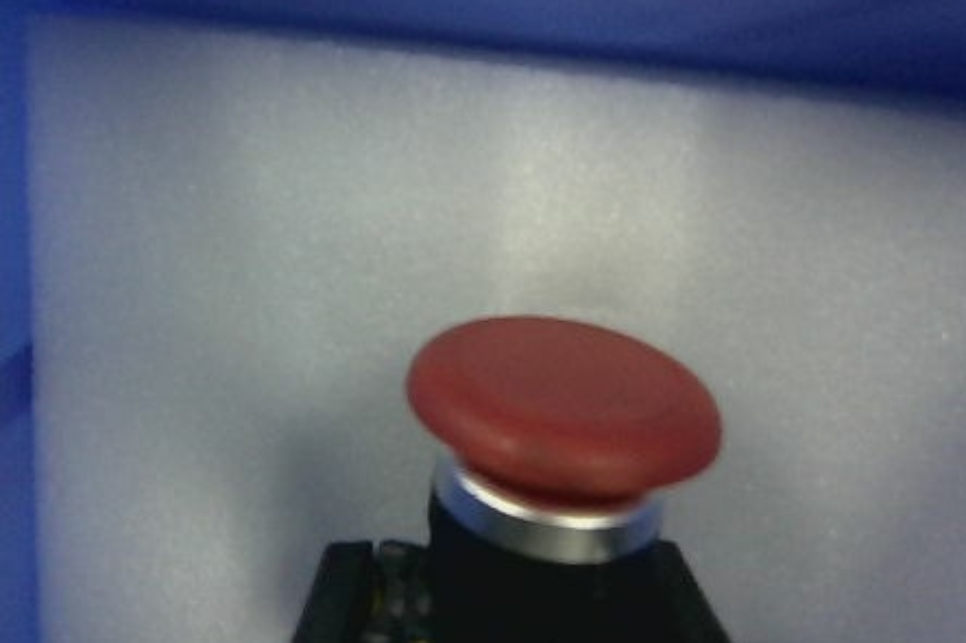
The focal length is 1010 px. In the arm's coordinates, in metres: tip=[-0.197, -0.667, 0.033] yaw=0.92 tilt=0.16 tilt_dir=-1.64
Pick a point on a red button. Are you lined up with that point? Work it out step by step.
Red button: pixel (572, 413)
Going straight down, the gripper lands at: (497, 602)
Offset right in the image ≈ 0.011 m
Offset up in the image ≈ 0.040 m
Image right, in the arm's axes = (cos(yaw), sin(yaw)) = (cos(0.92), sin(0.92)) = (0.606, 0.796)
Image up, in the arm's axes = (-sin(yaw), cos(yaw)) = (-0.796, 0.606)
Move = offset right × image right + offset up × image up = 0.011 × (0.606, 0.796) + 0.040 × (-0.796, 0.606) = (-0.025, 0.033) m
Target = tip + move = (-0.197, -0.667) + (-0.025, 0.033) = (-0.222, -0.634) m
Distance to move = √((-0.025)² + 0.033²) = 0.041 m
Lined up (within 0.02 m)? 0.041 ≥ 0.02, so no
